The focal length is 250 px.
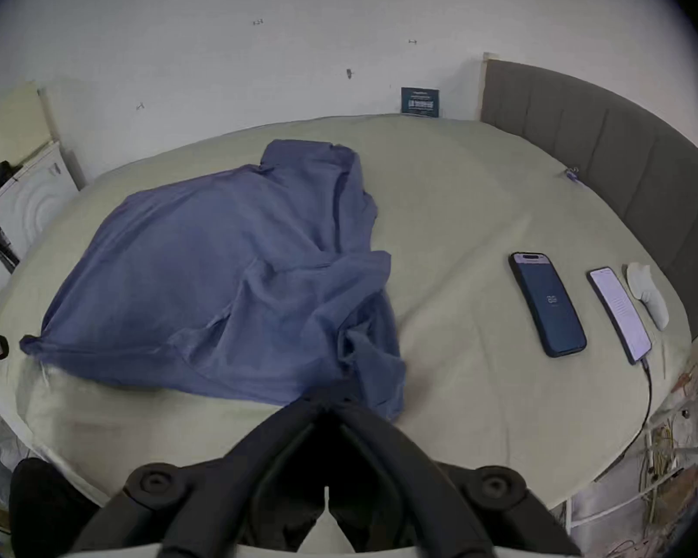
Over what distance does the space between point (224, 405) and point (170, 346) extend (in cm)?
8.0

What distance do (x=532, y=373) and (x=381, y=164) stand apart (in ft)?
1.493

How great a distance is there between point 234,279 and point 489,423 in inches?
11.97

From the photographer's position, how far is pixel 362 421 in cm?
7.5

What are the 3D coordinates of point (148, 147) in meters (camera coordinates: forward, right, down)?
(0.841, -0.997, -0.666)

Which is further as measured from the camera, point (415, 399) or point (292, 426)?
point (415, 399)

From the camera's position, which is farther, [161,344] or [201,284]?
[201,284]

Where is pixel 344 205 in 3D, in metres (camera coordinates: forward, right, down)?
(0.332, -0.005, -0.102)

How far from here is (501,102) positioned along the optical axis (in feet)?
2.236

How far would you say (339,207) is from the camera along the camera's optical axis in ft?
1.088

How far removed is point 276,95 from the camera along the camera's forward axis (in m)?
0.819

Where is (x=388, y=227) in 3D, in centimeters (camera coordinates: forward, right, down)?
(33.7, 5.5, -7.1)

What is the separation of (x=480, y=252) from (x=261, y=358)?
0.949 ft

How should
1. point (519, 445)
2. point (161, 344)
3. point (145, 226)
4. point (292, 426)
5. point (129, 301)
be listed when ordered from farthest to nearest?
point (145, 226)
point (129, 301)
point (161, 344)
point (519, 445)
point (292, 426)

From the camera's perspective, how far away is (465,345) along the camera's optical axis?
0.724 ft

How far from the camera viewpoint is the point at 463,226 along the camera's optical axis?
335 millimetres

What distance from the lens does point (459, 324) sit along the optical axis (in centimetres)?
23.6

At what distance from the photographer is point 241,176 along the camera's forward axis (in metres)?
0.419

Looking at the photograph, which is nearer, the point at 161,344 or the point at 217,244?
the point at 161,344

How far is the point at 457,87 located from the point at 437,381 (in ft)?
4.037

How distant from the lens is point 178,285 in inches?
10.33

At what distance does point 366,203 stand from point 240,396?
29.0cm

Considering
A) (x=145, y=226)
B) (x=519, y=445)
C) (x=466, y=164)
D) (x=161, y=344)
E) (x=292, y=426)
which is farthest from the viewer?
(x=466, y=164)
